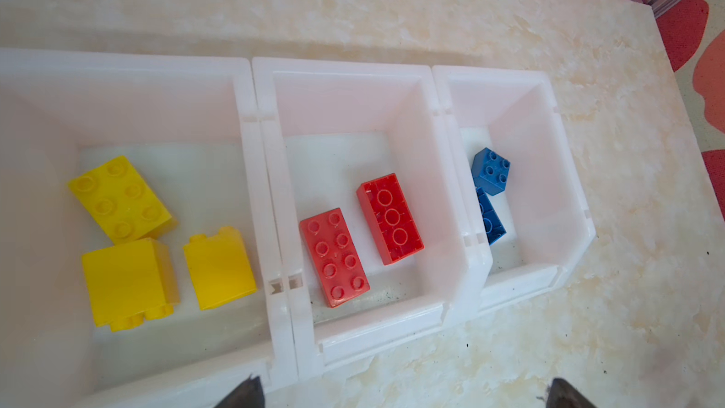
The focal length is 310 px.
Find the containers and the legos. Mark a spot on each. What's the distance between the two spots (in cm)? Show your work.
Containers: at (256, 91), depth ≈ 17.5 cm
Legos: at (334, 257), depth ≈ 22.7 cm
Offset in the image plane ≈ 10.0 cm
Depth offset = 22.7 - 17.5 = 5.2 cm
Distance = √(offset in the image plane² + depth offset²) = √(10.0² + 5.2²) = 11.3 cm
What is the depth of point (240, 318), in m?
0.216
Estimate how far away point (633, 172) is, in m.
0.422
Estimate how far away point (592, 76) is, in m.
0.433
